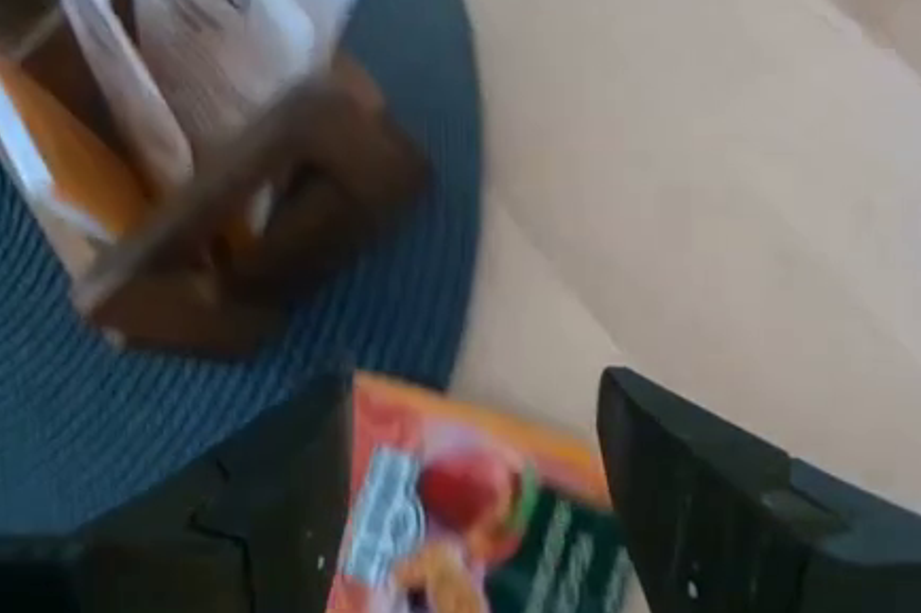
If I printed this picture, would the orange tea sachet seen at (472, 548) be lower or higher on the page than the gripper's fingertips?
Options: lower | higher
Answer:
lower
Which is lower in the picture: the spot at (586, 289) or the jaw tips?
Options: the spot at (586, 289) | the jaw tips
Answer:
the jaw tips
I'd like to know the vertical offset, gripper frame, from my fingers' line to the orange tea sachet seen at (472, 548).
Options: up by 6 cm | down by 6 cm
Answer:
down by 6 cm
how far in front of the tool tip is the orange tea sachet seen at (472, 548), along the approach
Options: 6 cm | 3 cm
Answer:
3 cm
